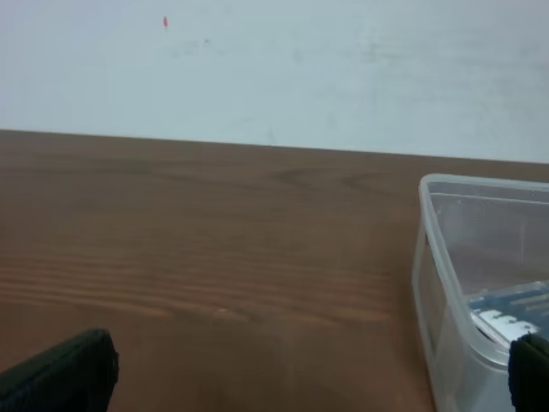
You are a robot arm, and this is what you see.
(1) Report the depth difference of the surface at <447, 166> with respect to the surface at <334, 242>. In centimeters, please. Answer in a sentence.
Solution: From the viewpoint, the surface at <447, 166> is farther than the surface at <334, 242> by approximately 15.3 centimeters.
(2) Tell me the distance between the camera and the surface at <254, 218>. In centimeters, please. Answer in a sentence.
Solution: Seen from the camera, the surface at <254, 218> lies at a depth of 45.2 centimeters.
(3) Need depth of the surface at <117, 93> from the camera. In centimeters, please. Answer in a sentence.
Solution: The camera sees the surface at <117, 93> at a depth of 60.9 centimeters.
